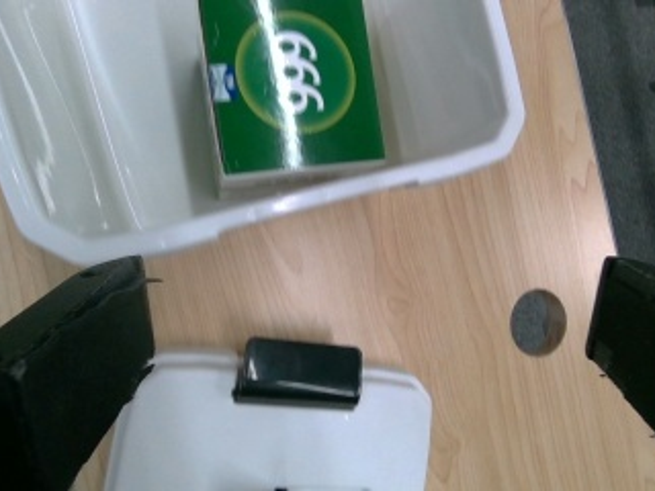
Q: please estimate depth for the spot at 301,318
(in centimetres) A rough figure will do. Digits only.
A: 27
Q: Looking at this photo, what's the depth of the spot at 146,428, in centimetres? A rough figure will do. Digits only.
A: 22
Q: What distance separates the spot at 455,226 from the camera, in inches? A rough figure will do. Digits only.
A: 12
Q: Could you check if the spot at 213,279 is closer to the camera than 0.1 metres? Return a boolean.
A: False
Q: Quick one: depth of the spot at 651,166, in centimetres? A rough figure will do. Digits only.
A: 113
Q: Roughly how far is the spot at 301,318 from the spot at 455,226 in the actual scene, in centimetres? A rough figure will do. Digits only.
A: 12
